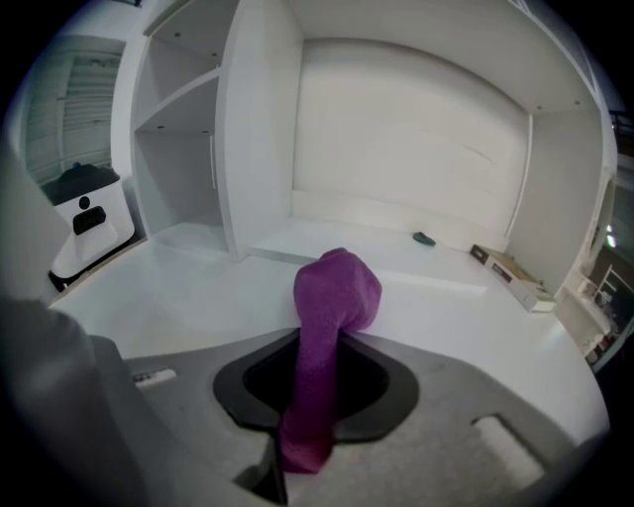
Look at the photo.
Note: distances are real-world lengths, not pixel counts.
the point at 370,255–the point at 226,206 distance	21.3 centimetres
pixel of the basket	not visible
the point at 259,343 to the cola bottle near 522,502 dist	cola bottle not found
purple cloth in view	yes
